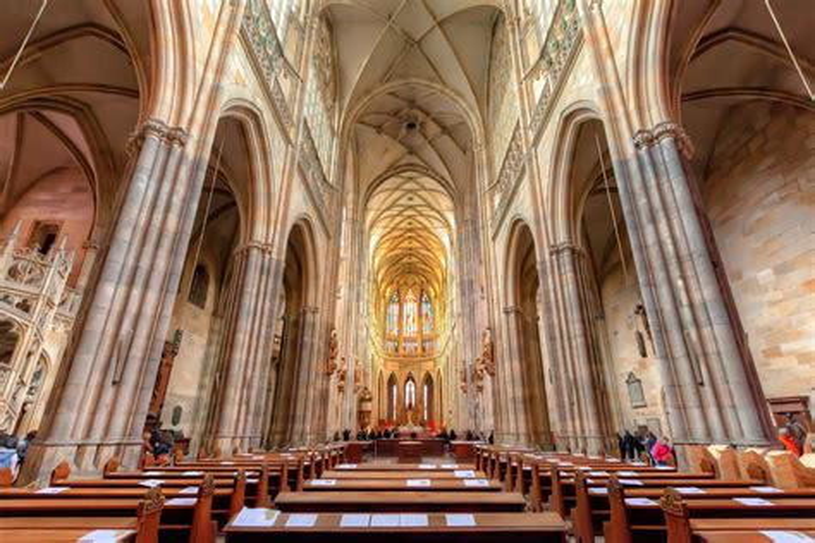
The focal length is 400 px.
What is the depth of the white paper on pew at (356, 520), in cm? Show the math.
Opposite edges: (340, 520), (370, 520)
Actual size ≈ 15.4 cm
Size in pixels = 370 − 340 = 30 px
Depth = focal length × actual size ÷ size in pixels = 400 × 15.4 ÷ 30 = 205.3 cm
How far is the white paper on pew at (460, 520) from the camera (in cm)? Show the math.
Opposite edges: (445, 520), (475, 519)
Actual size ≈ 15.3 cm
Size in pixels = √((475 − 445)² + (520 − 519)²) = 30 px
Depth = focal length × actual size ÷ size in pixels = 400 × 15.3 ÷ 30 = 204.0 cm
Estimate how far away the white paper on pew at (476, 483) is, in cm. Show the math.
Opposite edges: (463, 482), (489, 482)
Actual size ≈ 21.2 cm
Size in pixels = 489 − 463 = 26 px
Depth = focal length × actual size ÷ size in pixels = 400 × 21.2 ÷ 26 = 326.2 cm
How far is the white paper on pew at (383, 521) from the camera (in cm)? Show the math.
Opposite edges: (370, 520), (399, 520)
Actual size ≈ 15.0 cm
Size in pixels = 399 − 370 = 29 px
Depth = focal length × actual size ÷ size in pixels = 400 × 15.0 ÷ 29 = 206.9 cm
